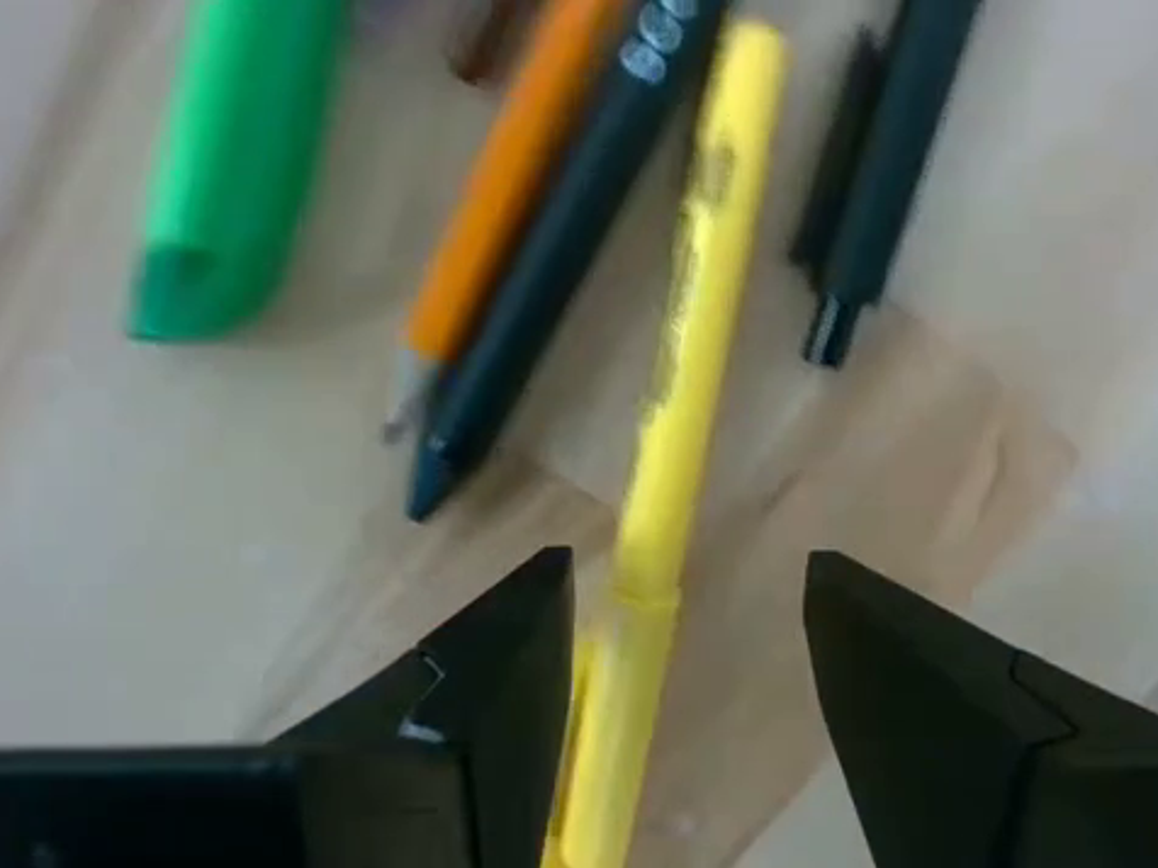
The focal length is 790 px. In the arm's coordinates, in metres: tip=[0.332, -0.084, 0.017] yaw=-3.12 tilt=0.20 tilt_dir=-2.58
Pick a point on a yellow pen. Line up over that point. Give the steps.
Yellow pen: at (672, 416)
Where the gripper would land: (686, 576)
Offset right in the picture ≈ -0.002 m
Offset up in the picture ≈ 0.023 m
Picture right, in the arm's axes = (cos(yaw), sin(yaw)) = (cos(-3.12), sin(-3.12)) = (-1.000, -0.022)
Picture up, in the arm's axes = (-sin(yaw), cos(yaw)) = (0.022, -1.000)
Move = offset right × picture right + offset up × picture up = -0.002 × (-1.000, -0.022) + 0.023 × (0.022, -1.000) = (0.003, -0.023) m
Target = tip + move = (0.332, -0.084) + (0.003, -0.023) = (0.335, -0.107) m
Length of the move = √(0.003² + (-0.023)²) = 0.023 m
Lined up before moving (within 0.02 m)? 0.023 ≥ 0.02, so no
